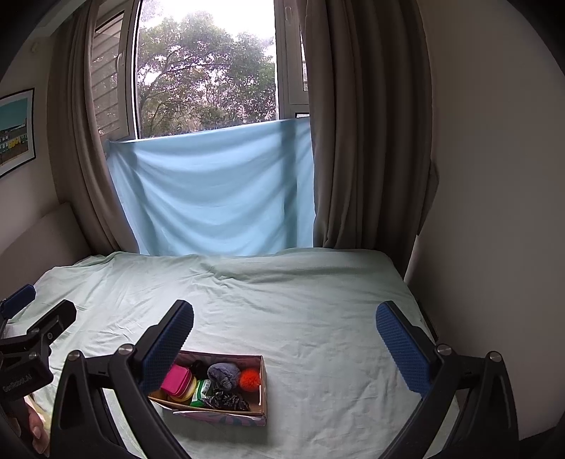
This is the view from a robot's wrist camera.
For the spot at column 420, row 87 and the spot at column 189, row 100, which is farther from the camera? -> spot at column 189, row 100
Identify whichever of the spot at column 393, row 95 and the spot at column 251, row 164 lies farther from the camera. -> spot at column 251, row 164
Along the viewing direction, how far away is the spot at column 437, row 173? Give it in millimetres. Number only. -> 721
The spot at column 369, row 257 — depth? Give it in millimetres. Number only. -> 895
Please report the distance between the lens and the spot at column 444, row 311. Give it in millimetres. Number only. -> 686
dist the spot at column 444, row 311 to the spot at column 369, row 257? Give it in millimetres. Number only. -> 433
